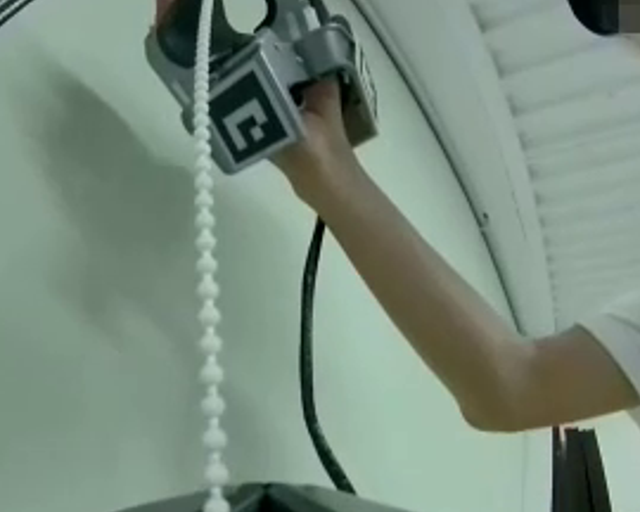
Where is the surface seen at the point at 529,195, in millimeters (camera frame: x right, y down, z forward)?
(1132, -347, 1860)

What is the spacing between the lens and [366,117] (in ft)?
0.956

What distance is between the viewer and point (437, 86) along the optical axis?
1.238m

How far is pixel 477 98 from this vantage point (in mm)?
1300

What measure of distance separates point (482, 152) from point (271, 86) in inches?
58.73

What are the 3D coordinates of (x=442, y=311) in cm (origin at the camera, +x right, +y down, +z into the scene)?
(9.5, 4.1, 27.2)

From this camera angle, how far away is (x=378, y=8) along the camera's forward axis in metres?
1.031

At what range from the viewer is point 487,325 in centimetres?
27.7

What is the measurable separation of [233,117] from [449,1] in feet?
4.167

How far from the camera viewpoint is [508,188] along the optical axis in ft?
5.342

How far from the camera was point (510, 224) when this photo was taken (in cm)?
180.4

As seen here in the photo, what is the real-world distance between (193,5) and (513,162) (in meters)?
1.721

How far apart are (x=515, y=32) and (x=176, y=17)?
5.126 feet

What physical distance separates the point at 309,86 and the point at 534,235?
217.6 cm

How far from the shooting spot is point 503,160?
151.2 centimetres

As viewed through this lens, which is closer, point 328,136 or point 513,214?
point 328,136

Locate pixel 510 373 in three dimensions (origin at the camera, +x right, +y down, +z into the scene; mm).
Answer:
(160, 91, 272)

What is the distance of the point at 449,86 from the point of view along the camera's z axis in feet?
4.097

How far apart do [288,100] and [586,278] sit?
288.0 centimetres
